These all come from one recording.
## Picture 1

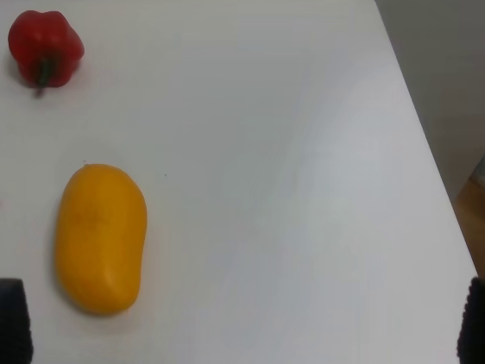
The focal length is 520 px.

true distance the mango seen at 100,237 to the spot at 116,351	81 mm
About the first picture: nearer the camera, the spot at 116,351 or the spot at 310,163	The spot at 116,351
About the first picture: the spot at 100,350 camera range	366 mm
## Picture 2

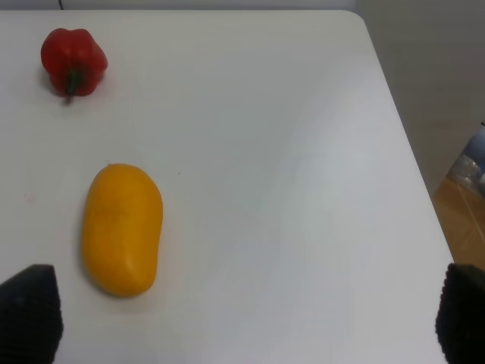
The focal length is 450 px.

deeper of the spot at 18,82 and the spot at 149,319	The spot at 18,82
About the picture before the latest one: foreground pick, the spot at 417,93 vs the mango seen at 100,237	The mango seen at 100,237
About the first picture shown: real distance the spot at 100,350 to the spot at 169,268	78 mm
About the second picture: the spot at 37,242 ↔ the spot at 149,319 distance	127 mm
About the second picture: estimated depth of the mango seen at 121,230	364 mm
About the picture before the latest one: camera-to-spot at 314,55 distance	578 mm
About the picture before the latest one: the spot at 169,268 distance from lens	408 mm
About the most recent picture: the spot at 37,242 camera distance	411 mm
